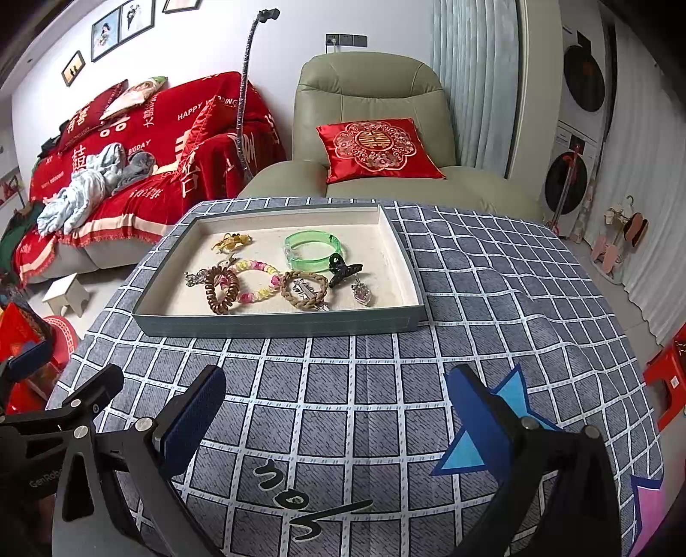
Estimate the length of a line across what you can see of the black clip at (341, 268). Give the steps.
Real span ≈ 3.1 cm
Edges: (332, 254), (347, 278)
Apparent span = √((347 - 332)² + (278 - 254)²) = 28 px
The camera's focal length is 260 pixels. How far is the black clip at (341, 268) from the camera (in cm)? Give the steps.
Depth = focal length · real span / apparent span = 260 · 3.1 / 28 = 28.8 cm
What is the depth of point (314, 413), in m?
0.184
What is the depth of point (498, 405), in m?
0.066
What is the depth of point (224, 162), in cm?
76.5
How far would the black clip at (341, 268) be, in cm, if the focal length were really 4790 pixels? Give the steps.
Depth = focal length · real span / apparent span = 4790 · 3.1 / 28 = 530.3 cm
